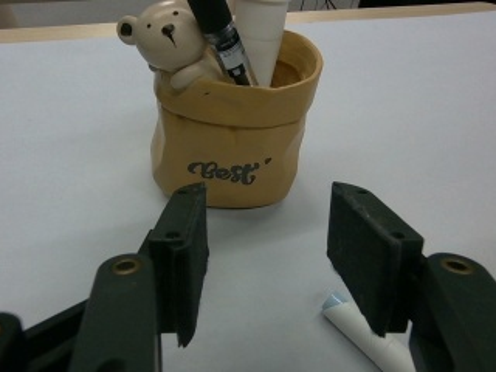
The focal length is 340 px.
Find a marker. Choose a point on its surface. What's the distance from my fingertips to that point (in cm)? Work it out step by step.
Where the fingertips would meet: pixel (272, 205), depth ≈ 11.2 cm
Marker: pixel (227, 50), depth ≈ 12.4 cm
Forward = object depth - fingertip depth = 12.4 - 11.2 = 1.2 cm
Right of the fingertips ≈ -1.5 cm
Down from the fingertips ≈ -5.7 cm
Straight-line distance = sqrt(forward^2 + right^2 + down^2) = sqrt(1.2^2 + (-1.5)^2 + (-5.7)^2) = 6.0 cm
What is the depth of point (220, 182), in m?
0.166
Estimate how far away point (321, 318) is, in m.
0.151
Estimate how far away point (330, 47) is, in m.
0.363
